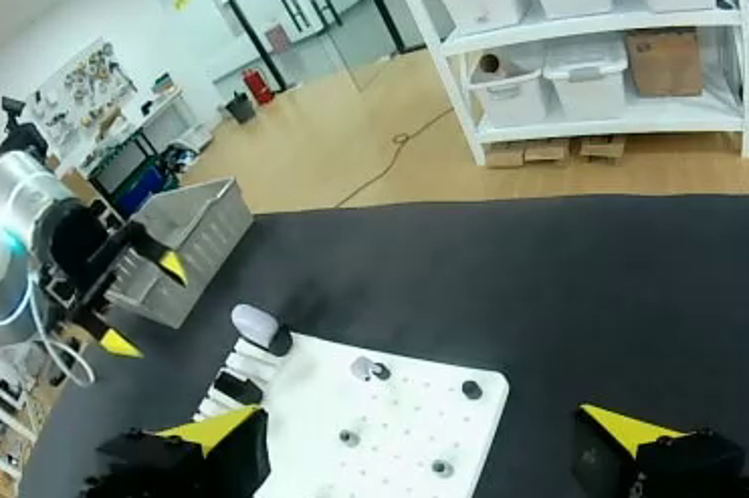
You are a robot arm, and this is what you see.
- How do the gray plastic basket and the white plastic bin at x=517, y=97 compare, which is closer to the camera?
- the gray plastic basket
